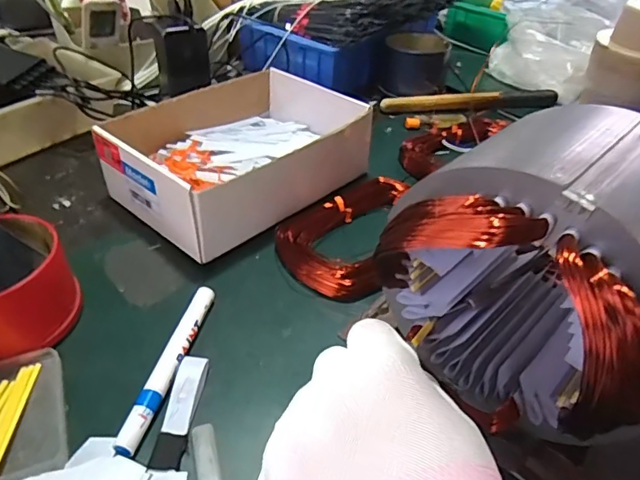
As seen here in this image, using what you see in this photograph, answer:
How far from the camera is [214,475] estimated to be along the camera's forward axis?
0.308 m

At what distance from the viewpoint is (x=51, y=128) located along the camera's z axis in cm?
61.5

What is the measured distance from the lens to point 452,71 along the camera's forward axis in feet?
2.899

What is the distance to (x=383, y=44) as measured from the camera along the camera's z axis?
0.761m

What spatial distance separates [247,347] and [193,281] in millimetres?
91

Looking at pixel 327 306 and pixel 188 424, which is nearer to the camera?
pixel 188 424

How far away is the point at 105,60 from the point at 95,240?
0.356 metres

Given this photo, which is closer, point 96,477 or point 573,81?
point 96,477

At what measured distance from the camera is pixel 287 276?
0.453 m

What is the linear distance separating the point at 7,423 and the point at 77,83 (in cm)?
41.7

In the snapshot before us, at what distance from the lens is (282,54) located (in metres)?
0.756

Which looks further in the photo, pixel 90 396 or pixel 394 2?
pixel 394 2

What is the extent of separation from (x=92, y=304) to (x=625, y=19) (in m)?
0.719

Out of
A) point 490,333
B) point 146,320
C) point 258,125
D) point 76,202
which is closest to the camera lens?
point 490,333

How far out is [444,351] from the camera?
0.301 metres

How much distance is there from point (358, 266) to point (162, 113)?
0.943ft

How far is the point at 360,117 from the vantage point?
1.774 ft

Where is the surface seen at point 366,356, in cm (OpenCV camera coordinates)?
(2.1, 5.1, 22.2)

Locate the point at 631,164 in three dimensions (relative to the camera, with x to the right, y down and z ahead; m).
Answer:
(0.168, -0.041, 0.273)

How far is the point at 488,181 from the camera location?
0.227 m

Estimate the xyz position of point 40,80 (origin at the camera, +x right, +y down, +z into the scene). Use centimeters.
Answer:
(-33.3, -19.0, 59.7)

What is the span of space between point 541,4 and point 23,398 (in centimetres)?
102.1

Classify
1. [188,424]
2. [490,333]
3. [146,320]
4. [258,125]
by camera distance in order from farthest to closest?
[258,125] > [146,320] > [188,424] > [490,333]
